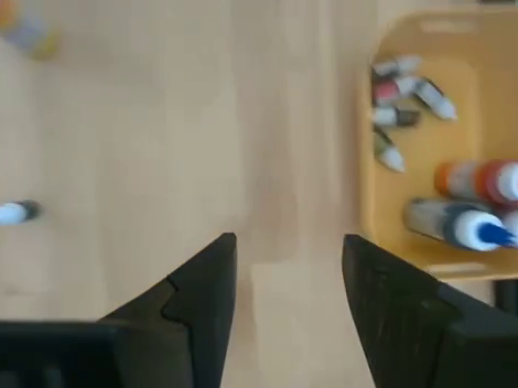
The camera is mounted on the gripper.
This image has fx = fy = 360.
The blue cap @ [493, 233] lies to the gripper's right.
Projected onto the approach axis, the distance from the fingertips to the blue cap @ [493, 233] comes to 12.9 centimeters.
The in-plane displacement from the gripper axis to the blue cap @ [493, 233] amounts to 15.6 centimeters right and 5.5 centimeters down.
